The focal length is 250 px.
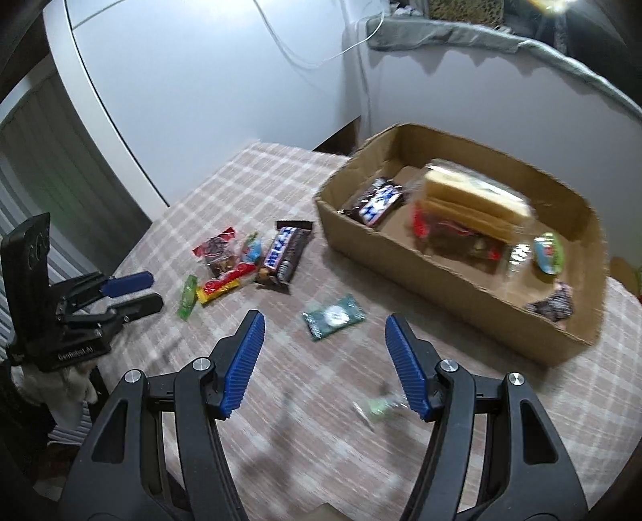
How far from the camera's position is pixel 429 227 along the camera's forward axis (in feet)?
0.648

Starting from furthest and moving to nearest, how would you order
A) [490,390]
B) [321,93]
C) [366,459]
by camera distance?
1. [321,93]
2. [366,459]
3. [490,390]

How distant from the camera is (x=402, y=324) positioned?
0.334 feet

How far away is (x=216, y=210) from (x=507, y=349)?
372mm

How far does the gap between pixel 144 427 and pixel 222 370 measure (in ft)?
0.115

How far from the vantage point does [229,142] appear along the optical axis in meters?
0.413

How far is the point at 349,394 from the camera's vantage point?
15.9 cm

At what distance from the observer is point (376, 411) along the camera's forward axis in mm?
147

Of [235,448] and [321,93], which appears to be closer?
[235,448]

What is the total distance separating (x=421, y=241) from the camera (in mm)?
214

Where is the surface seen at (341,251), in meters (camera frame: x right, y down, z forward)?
(0.018, -0.002, 0.229)

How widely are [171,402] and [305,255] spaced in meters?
0.193

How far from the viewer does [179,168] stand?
0.356 meters

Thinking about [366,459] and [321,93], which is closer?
[366,459]

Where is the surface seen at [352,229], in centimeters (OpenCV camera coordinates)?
(2.2, -1.7, 17.9)

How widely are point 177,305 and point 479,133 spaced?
717mm

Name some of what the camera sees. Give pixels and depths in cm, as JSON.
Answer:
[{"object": "cardboard box", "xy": [462, 281], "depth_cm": 13.0}, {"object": "dark green sachet", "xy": [333, 317], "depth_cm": 19.6}, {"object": "small blurred green candy", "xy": [379, 405], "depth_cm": 14.9}]

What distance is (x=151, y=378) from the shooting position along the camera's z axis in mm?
66
